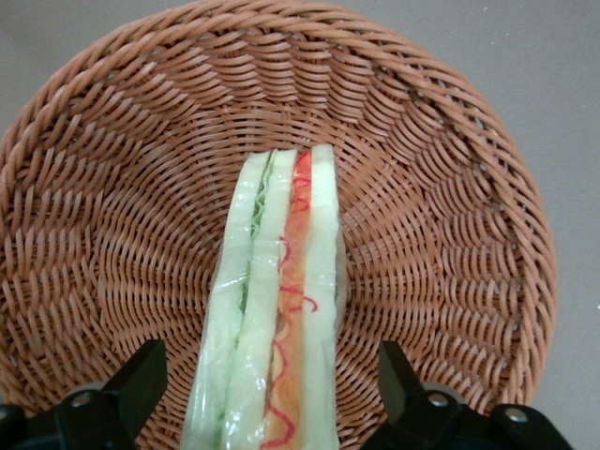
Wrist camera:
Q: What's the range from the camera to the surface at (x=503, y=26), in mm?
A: around 206 mm
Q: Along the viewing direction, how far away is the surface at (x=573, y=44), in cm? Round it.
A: around 21 cm
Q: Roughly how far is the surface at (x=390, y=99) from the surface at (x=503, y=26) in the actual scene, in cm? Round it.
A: around 9 cm
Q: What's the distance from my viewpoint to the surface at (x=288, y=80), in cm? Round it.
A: around 19 cm
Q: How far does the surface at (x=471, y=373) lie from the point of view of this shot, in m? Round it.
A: around 0.20 m
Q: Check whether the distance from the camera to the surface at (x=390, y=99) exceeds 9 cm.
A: yes
